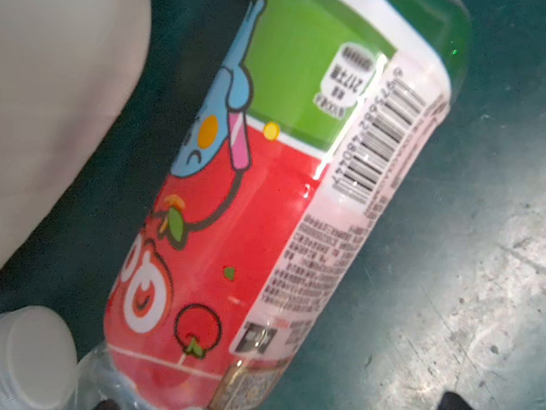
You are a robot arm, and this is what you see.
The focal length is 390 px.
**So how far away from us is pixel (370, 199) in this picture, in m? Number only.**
0.098

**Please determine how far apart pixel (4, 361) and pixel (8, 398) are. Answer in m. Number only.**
0.012

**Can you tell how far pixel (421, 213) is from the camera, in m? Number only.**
0.146

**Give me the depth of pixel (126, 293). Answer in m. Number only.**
0.110

